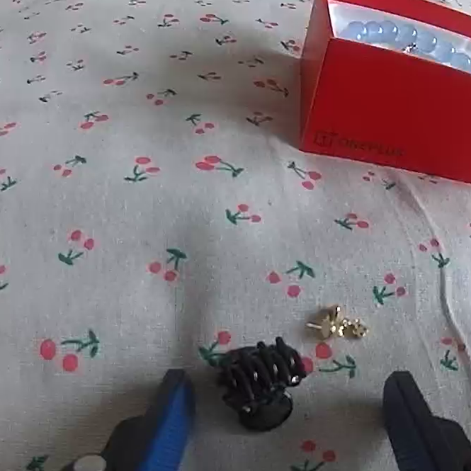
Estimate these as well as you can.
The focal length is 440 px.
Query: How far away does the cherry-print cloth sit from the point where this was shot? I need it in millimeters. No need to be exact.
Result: 146 millimeters
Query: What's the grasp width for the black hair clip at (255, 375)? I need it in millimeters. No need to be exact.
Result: 23 millimeters
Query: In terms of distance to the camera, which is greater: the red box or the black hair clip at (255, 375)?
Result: the red box
